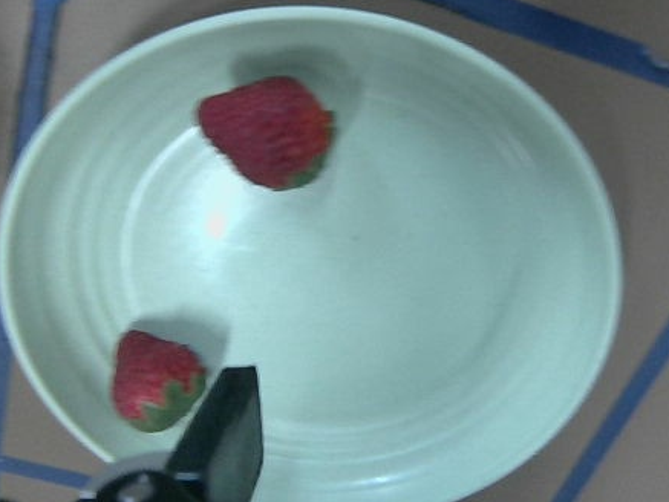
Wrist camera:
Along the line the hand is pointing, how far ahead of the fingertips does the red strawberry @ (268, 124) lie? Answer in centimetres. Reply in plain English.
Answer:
The forward distance from the fingertips along the tool axis to the red strawberry @ (268, 124) is 6.4 cm.
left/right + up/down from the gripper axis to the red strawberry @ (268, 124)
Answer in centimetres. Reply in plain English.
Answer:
Aligning the claw with the red strawberry @ (268, 124) in the gripper frame takes 5.9 cm left and 5.1 cm up.
